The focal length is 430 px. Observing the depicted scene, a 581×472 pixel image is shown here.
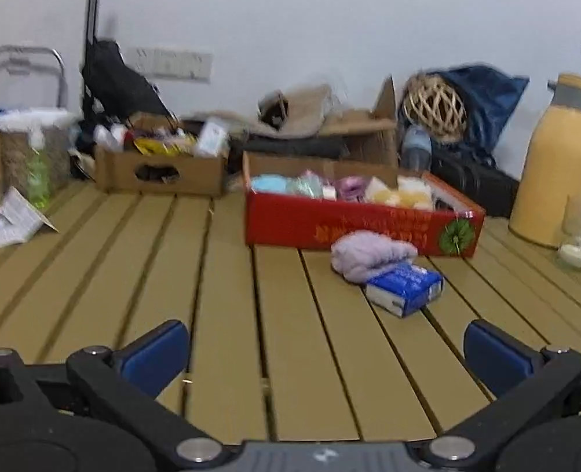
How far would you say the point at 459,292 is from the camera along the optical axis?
494 millimetres

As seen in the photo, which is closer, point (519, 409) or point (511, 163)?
point (519, 409)

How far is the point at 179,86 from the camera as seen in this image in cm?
120.7

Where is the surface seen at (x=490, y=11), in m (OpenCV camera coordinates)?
(0.658, -0.751, 1.196)

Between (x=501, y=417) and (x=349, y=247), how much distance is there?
42.1cm

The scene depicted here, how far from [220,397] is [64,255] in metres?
0.281

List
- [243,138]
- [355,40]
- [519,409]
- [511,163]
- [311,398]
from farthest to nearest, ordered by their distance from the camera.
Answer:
[511,163] → [355,40] → [243,138] → [311,398] → [519,409]

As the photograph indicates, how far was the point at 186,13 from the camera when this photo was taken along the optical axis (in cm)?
112.5

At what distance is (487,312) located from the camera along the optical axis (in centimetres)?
45.1

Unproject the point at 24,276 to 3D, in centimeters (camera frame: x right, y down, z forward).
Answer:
(-28.6, 4.6, 40.0)

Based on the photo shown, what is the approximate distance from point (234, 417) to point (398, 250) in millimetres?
297

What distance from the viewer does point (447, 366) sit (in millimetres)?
354

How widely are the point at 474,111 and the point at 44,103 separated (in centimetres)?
130.0

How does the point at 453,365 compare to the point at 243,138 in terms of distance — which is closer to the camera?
the point at 453,365

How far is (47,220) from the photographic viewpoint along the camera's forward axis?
0.531m

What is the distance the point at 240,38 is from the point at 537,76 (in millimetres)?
1043

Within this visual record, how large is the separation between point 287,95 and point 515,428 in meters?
1.046

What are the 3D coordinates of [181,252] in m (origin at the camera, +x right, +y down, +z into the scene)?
(-0.131, 0.021, 0.509)

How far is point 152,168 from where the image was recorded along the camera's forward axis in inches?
26.60

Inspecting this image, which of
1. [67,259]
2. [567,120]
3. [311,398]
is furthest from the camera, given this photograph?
[567,120]

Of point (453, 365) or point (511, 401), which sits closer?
point (511, 401)

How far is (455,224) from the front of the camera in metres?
0.563

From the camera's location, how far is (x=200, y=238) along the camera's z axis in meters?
0.552
